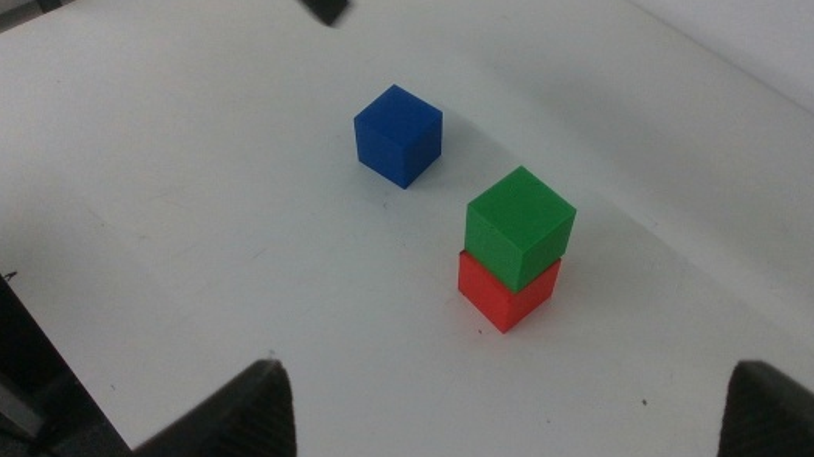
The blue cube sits 43.8 centimetres from the gripper's fingertips.
